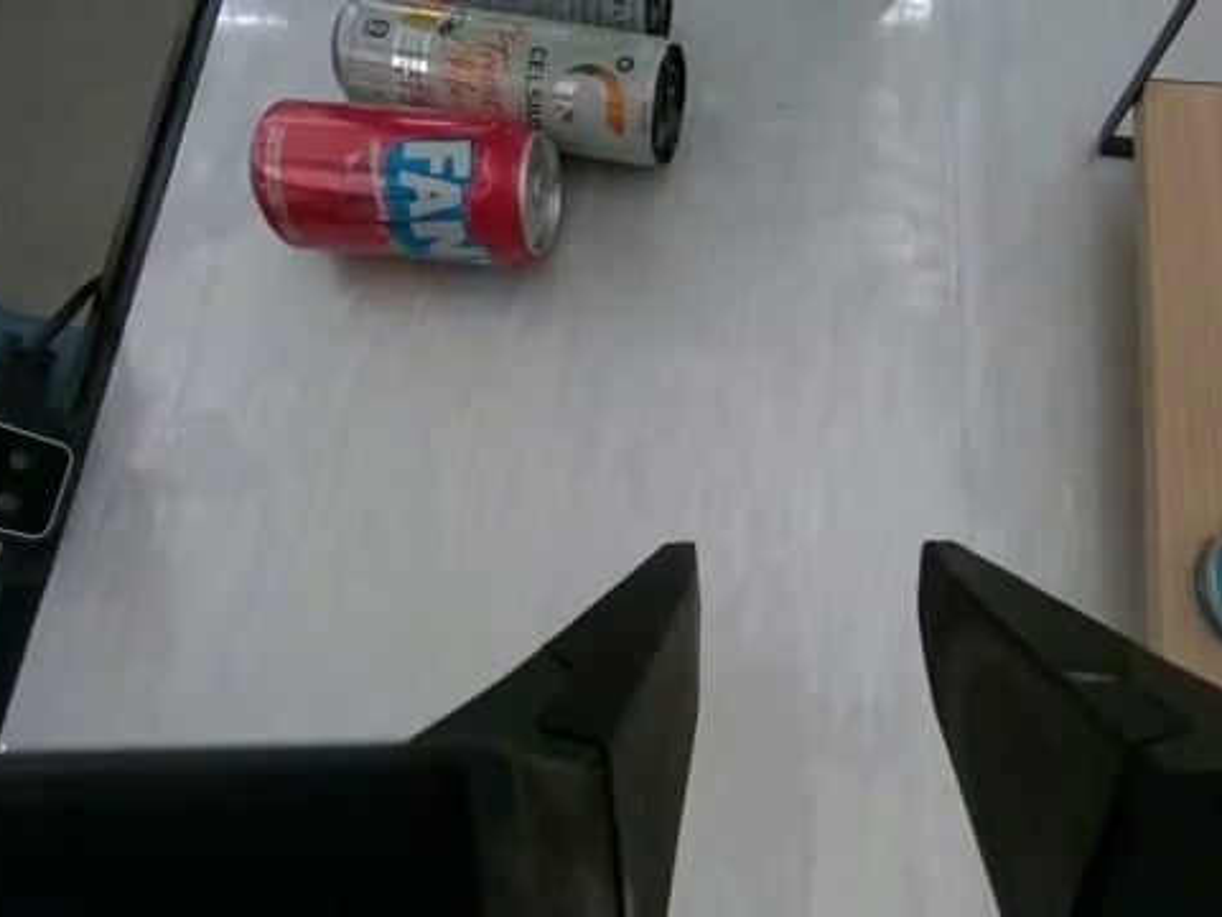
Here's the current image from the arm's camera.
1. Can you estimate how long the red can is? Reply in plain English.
The span of the red can along its longest direction is 12.6 cm.
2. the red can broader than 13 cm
No
